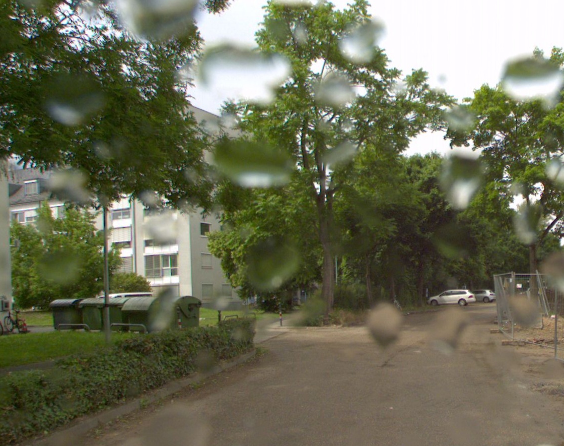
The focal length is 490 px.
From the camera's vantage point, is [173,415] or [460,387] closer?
[173,415]

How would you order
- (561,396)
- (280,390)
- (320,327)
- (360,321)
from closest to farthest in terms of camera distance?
1. (561,396)
2. (280,390)
3. (320,327)
4. (360,321)

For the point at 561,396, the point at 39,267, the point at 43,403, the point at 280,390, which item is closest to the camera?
the point at 43,403

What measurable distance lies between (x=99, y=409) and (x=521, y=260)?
2610 inches

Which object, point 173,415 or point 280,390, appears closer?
point 173,415

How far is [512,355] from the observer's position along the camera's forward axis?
10243 mm

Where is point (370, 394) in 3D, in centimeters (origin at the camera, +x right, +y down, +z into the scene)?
(133, 253, 704)

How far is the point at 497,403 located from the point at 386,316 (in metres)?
20.0

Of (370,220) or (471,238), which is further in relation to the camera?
(471,238)

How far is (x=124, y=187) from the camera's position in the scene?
304 inches

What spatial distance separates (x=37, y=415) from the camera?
5499mm

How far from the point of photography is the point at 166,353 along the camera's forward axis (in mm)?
8337

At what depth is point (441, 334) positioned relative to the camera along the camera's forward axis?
52.1 ft

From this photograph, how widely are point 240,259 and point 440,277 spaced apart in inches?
862

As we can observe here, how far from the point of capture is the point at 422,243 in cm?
3313

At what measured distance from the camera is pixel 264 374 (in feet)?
30.6

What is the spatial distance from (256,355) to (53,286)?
30294mm

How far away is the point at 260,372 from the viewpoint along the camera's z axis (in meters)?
9.59

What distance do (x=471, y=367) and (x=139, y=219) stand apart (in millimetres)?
49702

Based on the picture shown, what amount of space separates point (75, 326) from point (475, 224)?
2483 centimetres

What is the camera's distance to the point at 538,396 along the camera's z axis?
614 cm

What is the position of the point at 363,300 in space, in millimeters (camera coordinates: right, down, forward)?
(4720, 4273, 27507)

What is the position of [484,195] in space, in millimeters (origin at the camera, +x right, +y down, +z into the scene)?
(10478, -1534, 24046)
